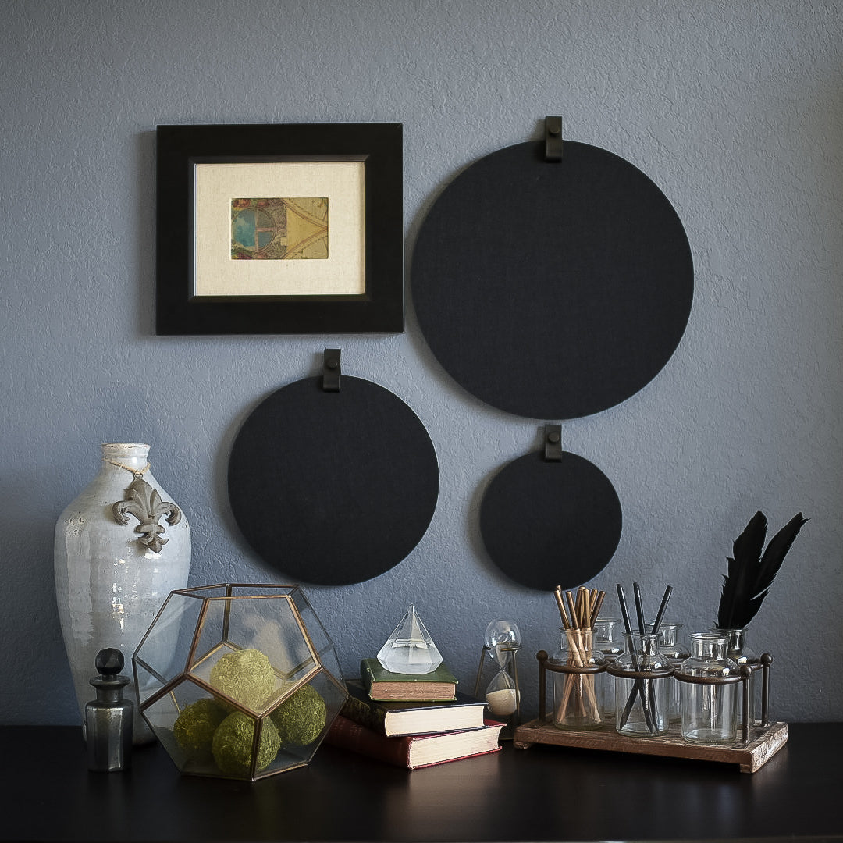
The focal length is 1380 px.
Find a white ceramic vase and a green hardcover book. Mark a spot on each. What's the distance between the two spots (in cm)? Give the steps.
White ceramic vase: at (116, 567), depth: about 172.9 cm
Green hardcover book: at (411, 714), depth: about 165.3 cm
Offset in the image plane: about 40.8 cm
Depth offset = 172.9 - 165.3 = 7.6 cm
Straight-line distance = sqrt(offset in the image plane^2 + depth offset^2) = sqrt(40.8^2 + 7.6^2) = 41.5 cm
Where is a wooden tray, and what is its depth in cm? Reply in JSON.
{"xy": [662, 745], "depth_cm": 163.6}
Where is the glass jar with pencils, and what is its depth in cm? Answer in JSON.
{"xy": [578, 663], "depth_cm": 170.9}
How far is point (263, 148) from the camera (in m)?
1.909
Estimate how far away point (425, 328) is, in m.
1.900
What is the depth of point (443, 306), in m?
1.900
